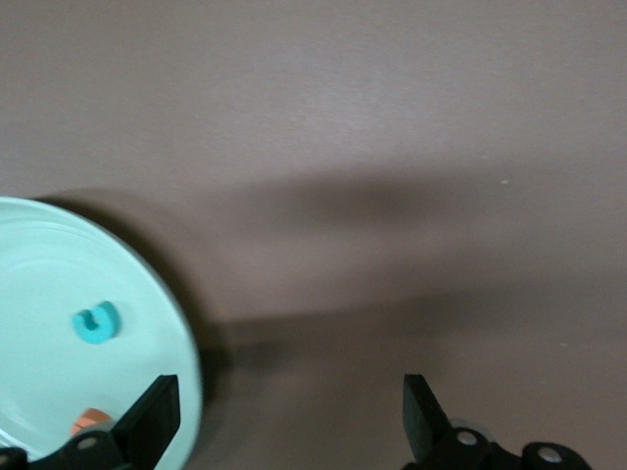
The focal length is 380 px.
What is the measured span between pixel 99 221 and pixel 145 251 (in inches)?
1.20

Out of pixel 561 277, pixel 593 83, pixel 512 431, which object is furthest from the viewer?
pixel 512 431

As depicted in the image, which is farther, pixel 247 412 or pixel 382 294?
pixel 247 412

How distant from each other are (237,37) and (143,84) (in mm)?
55

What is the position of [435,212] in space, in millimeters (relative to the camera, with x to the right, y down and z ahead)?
(60, -13, 192)

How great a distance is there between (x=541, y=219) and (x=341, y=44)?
0.130 meters

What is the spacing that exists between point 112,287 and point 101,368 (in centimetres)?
5.5

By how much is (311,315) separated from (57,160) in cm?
16.4

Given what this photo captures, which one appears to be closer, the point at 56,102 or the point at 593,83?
the point at 593,83

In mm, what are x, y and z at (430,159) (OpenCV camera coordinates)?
(56, -39, 187)

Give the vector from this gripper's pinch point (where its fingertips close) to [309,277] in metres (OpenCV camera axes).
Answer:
(0.006, -0.041, 0.042)

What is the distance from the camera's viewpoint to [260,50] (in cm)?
18.4

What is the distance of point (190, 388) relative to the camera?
7.99 inches

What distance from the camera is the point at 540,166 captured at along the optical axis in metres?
0.182

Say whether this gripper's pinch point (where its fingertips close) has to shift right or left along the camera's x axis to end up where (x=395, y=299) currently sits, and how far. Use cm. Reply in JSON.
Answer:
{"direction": "right", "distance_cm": 5.3}

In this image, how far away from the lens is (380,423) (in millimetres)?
221

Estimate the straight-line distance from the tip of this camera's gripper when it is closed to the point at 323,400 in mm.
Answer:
68

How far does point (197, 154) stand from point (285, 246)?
0.067 m

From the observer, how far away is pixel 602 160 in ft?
0.585

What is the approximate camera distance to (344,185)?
19.4 cm

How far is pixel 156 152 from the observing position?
0.656 feet

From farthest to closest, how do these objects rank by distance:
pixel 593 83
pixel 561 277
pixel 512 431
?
pixel 512 431
pixel 561 277
pixel 593 83

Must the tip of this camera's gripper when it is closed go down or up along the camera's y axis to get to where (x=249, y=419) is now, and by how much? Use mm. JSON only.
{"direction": "down", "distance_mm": 47}

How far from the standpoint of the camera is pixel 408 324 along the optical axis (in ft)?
0.677

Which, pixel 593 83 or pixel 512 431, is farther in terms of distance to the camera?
pixel 512 431

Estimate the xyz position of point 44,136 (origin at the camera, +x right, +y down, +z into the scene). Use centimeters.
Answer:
(-14.8, -5.6, 20.5)

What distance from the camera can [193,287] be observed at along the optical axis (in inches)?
8.43
